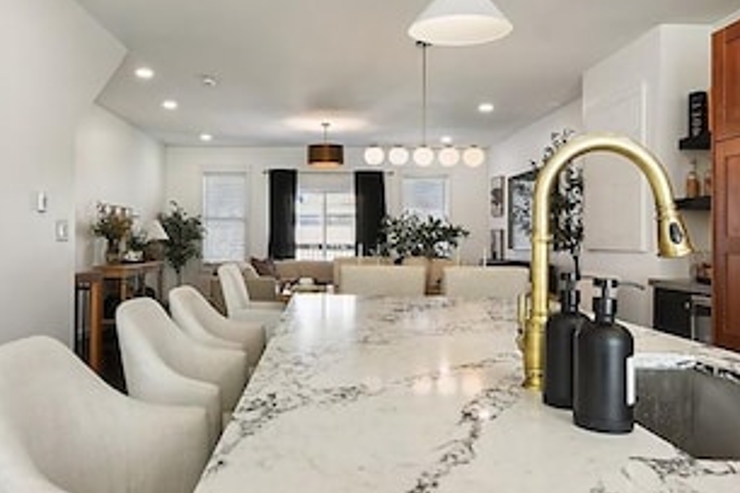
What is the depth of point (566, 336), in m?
1.104
